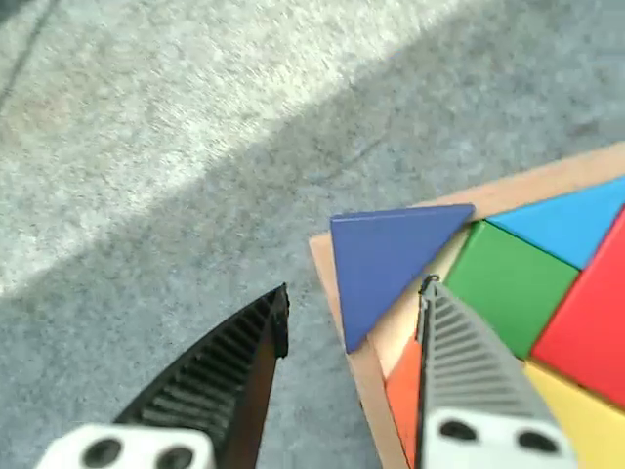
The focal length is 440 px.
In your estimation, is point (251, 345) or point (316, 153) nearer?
point (251, 345)

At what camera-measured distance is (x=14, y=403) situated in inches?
8.03

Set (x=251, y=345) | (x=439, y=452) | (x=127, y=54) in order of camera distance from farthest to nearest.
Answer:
(x=127, y=54), (x=251, y=345), (x=439, y=452)

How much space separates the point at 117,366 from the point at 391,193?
0.451 feet

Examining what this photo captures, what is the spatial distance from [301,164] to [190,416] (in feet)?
0.341

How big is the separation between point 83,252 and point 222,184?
0.068 m

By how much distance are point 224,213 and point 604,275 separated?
0.135 metres

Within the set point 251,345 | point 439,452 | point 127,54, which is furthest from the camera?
point 127,54

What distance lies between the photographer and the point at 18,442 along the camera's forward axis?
207mm

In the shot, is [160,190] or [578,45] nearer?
[578,45]

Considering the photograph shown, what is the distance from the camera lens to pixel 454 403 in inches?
3.15

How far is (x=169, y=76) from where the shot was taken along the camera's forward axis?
0.550ft

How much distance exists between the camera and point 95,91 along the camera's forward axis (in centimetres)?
17.3

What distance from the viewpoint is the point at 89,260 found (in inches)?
7.33

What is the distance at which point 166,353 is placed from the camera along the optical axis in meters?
0.187

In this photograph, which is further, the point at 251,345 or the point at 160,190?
the point at 160,190

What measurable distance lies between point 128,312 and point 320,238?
0.298 feet

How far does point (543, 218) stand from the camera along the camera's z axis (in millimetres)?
145

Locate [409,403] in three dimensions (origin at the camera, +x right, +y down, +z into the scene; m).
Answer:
(0.036, 0.062, 0.163)

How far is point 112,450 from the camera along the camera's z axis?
0.073 m

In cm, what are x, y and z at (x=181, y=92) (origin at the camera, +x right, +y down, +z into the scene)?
(-4.9, -5.4, 16.8)

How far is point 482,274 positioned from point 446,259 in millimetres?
13

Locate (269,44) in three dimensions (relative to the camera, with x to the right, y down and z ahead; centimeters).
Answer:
(-1.5, -6.9, 15.9)
